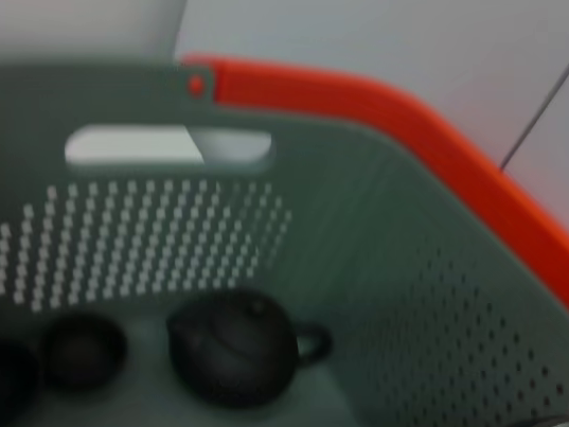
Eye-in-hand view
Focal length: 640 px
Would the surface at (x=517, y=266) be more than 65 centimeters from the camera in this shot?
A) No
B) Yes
A
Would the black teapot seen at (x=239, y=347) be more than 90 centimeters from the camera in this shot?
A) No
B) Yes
A
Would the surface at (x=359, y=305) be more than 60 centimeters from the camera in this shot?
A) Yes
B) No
B
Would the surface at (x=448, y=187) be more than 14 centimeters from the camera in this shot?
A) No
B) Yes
B
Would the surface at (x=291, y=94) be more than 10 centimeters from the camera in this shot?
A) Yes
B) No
A
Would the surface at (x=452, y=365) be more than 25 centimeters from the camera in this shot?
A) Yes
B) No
A
